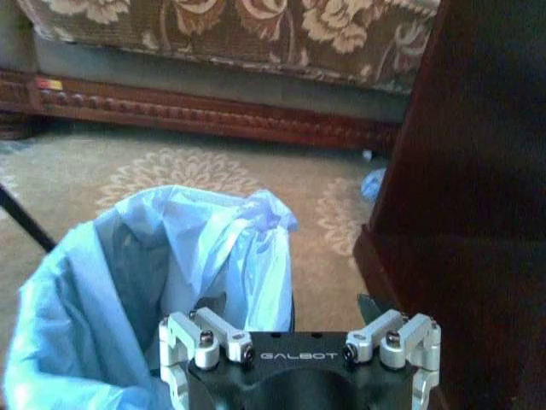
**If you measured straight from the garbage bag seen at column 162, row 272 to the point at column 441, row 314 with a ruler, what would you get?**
The real-world distance between the garbage bag seen at column 162, row 272 and the point at column 441, row 314 is approximately 0.531 meters.

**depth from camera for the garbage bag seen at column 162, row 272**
The garbage bag seen at column 162, row 272 sits 0.329 meters from the camera.

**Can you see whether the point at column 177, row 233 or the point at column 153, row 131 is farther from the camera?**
When the point at column 177, row 233 and the point at column 153, row 131 are compared by camera distance, the farther is the point at column 153, row 131.

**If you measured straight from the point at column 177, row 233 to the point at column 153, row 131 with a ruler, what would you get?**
The point at column 177, row 233 and the point at column 153, row 131 are 0.768 meters apart.

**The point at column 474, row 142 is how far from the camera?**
The point at column 474, row 142 lies at roughly 0.611 meters from the camera.

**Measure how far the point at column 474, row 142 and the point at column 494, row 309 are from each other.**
The segment joining the point at column 474, row 142 and the point at column 494, row 309 has a length of 0.276 meters.

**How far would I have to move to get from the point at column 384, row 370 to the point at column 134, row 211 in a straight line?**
Measured in 3D, the distance from the point at column 384, row 370 to the point at column 134, row 211 is 0.270 meters.

